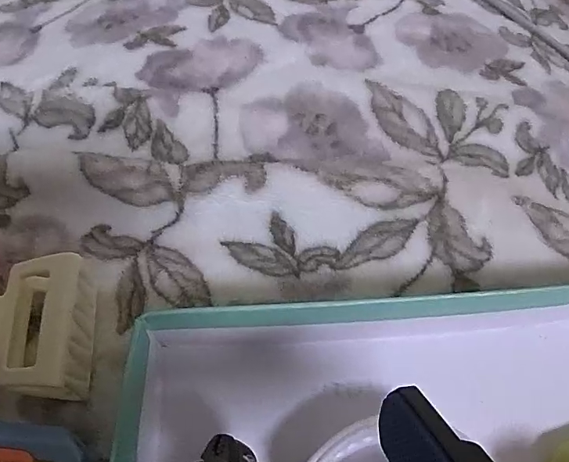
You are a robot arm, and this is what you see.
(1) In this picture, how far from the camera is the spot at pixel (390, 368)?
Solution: 6.8 inches.
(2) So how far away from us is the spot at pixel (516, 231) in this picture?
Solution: 8.1 inches.
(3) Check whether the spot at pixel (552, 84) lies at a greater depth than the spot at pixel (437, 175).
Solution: Yep.
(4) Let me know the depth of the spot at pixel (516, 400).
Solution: 6.6 inches.
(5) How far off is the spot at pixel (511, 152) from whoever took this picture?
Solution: 9.1 inches.
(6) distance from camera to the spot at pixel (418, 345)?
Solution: 7.0 inches.
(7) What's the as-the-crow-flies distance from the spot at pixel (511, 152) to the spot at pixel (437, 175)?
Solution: 2.1 inches.
